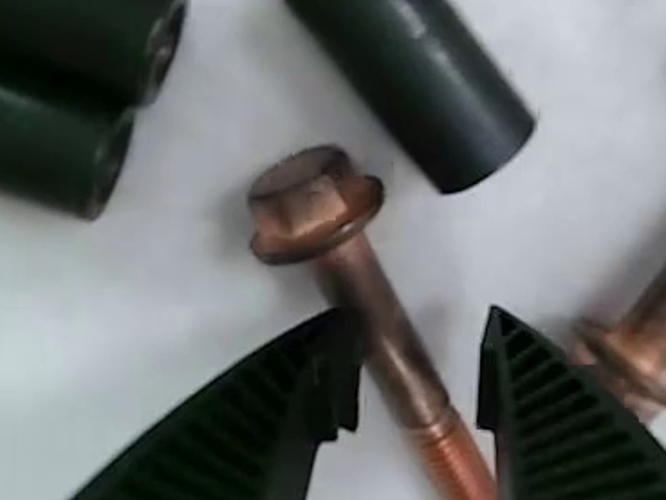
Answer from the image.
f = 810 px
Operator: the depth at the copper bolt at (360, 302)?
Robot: About 12.4 centimeters
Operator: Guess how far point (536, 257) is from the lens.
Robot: About 12.7 centimeters
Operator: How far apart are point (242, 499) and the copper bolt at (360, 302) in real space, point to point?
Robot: About 3.8 centimeters
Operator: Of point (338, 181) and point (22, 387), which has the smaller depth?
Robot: Point (338, 181)
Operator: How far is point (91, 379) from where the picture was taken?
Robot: About 13.5 centimeters
